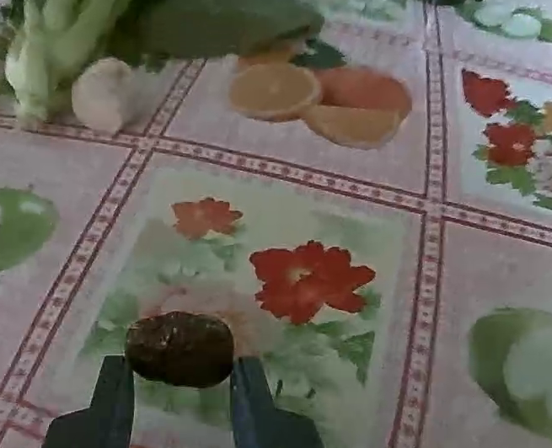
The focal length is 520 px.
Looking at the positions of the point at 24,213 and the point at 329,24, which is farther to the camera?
the point at 329,24

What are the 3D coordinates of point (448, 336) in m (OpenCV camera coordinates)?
(0.060, 0.037, 0.167)

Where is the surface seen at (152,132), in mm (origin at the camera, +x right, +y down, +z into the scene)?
(-53, -40, 218)

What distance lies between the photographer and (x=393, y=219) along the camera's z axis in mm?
197

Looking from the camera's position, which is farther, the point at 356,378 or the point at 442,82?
the point at 442,82

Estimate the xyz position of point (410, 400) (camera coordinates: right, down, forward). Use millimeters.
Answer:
(44, 54, 152)

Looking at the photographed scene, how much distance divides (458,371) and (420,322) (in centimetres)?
2.1

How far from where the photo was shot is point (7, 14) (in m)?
0.263

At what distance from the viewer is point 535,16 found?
0.312 metres

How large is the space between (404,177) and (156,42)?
0.480ft

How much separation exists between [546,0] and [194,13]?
266mm

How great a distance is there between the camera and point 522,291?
179 mm

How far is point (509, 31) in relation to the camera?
0.977 ft

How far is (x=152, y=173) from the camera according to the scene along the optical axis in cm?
20.3

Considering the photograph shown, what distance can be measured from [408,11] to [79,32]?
202mm

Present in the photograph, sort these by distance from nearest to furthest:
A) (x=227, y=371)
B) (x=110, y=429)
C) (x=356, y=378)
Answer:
(x=110, y=429)
(x=227, y=371)
(x=356, y=378)

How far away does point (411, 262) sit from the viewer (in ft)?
0.608

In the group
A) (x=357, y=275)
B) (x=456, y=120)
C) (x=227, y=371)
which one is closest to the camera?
(x=227, y=371)

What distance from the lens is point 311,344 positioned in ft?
0.534

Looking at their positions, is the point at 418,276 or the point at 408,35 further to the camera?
the point at 408,35

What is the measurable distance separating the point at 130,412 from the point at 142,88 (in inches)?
6.97

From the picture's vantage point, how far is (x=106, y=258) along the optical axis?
17.7 centimetres

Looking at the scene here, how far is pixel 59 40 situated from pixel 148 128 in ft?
0.199
